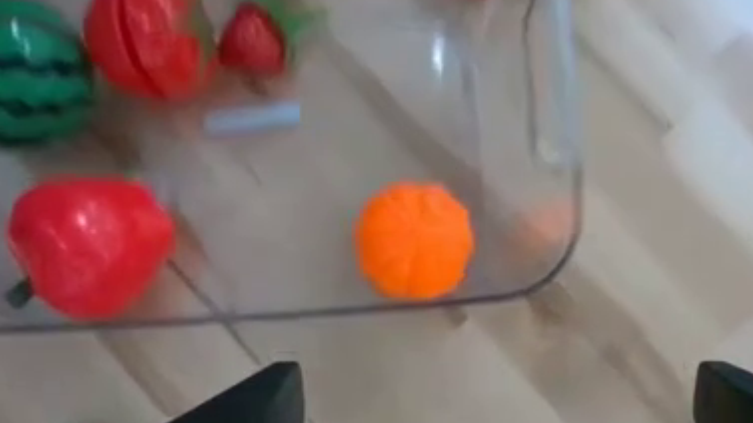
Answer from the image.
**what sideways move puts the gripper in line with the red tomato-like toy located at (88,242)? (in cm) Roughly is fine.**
Left by 15 cm.

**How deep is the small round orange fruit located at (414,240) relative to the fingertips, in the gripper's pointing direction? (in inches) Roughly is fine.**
About 7 in.

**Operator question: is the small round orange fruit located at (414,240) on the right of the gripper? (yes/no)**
No.

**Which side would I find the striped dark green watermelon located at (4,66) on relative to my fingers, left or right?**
Left.

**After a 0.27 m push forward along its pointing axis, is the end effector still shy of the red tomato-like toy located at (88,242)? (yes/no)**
No.

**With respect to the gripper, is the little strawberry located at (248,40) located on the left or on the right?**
Left.

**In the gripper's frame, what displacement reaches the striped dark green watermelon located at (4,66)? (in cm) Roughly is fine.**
Left by 18 cm; up by 5 cm; forward by 16 cm.

